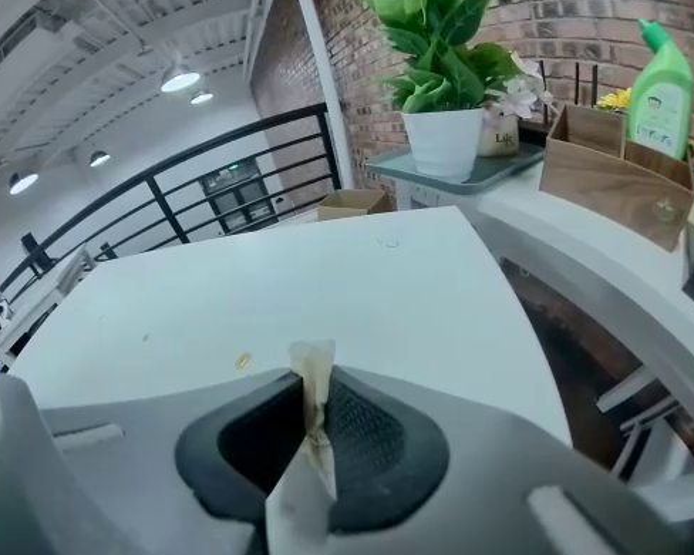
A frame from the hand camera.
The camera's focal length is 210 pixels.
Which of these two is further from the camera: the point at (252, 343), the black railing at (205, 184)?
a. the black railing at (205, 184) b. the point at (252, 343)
a
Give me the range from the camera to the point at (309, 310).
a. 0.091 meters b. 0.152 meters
b
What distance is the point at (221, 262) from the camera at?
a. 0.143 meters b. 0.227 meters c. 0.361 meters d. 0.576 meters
b
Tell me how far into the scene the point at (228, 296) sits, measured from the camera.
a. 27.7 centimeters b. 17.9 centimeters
b
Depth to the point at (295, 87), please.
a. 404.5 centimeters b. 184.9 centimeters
b
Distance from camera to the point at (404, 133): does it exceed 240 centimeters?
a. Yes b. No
b
